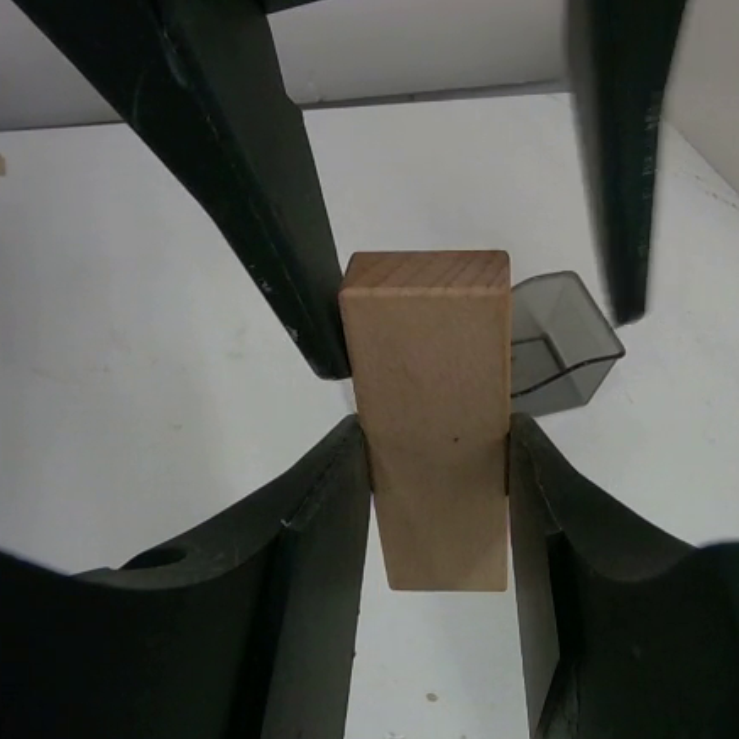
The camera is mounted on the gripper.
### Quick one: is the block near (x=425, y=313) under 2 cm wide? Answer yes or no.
No.

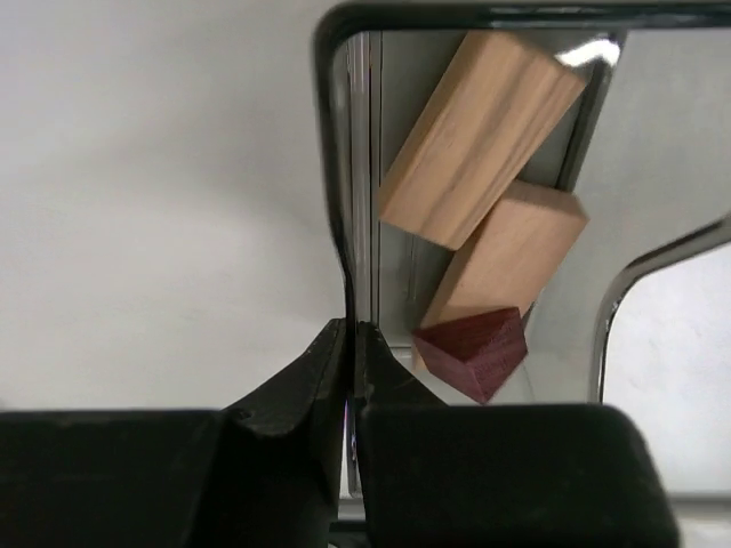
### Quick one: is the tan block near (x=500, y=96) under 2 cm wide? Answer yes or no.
No.

